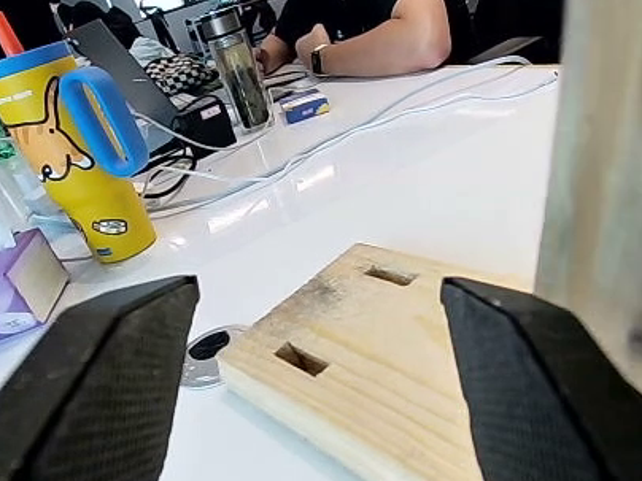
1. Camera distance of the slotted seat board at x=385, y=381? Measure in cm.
Roughly 22.7 centimetres.
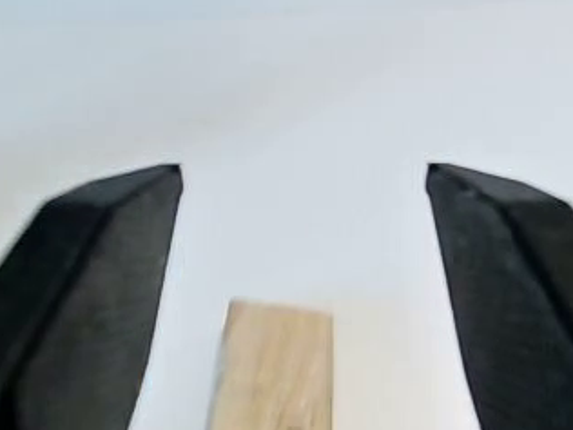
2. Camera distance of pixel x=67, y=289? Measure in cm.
Roughly 6.3 centimetres.
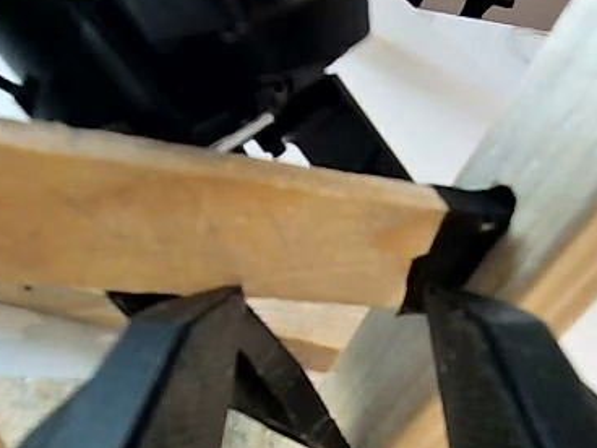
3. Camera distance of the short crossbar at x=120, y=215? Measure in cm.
Roughly 8.3 centimetres.
